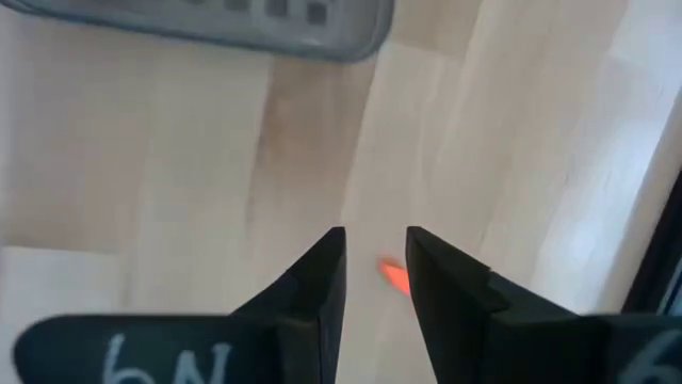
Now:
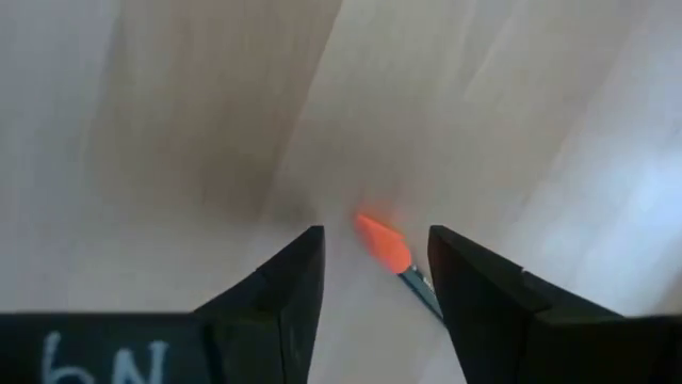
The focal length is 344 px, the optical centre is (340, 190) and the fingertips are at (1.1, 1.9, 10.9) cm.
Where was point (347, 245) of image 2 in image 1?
[376, 281]
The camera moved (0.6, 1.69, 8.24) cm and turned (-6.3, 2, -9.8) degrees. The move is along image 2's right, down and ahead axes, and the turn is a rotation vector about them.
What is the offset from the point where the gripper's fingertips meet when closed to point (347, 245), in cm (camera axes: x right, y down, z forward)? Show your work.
Same point in image 1: (376, 281)
Lens distortion: small
Corrected for the turn = (376, 281) rotated by (6.3, -2, 9.8) degrees = (351, 245)
Parallax in x = 351 - 347 = 4 px, too small to triangulate
Estimated depth ≈ 12.0 cm
Right of the camera = (x - centre x) × depth / focal length = (347 - 340) × 12.0 / 344 = 0.2 cm
Down from the camera = (y - centre y) × depth / focal length = (245 - 190) × 12.0 / 344 = 1.9 cm
From the fingertips = (right, down, depth) - fingertips = (0.2, 1.9, 12.0) - (1.1, 1.9, 10.9) = (-0.9, 0.0, 1.1) cm
Is that point where the fingertips would close? maybe
